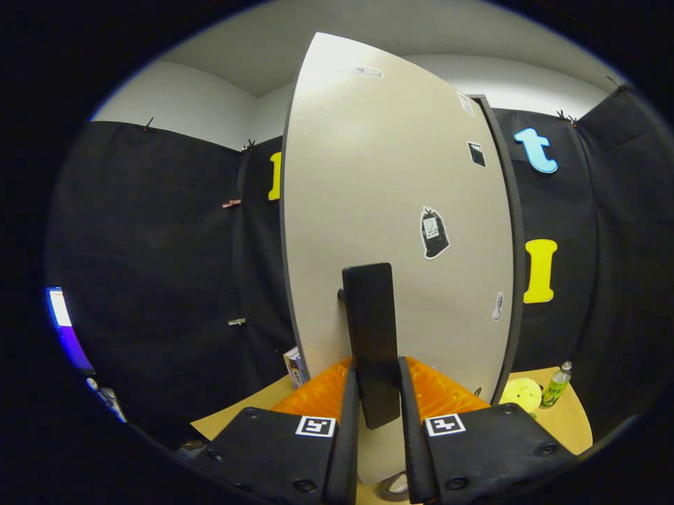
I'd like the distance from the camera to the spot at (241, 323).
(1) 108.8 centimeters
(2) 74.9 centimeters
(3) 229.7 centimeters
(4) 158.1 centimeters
(1) 108.8 centimeters
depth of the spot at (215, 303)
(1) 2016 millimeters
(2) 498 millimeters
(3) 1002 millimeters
(3) 1002 millimeters
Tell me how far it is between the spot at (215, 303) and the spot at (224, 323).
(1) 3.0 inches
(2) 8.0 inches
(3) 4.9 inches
(3) 4.9 inches
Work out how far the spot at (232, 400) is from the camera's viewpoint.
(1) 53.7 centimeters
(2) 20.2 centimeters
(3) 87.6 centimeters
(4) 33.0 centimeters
(3) 87.6 centimeters
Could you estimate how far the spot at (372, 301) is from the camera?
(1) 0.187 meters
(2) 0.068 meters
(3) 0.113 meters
(3) 0.113 meters
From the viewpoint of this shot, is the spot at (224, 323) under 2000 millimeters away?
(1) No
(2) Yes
(2) Yes
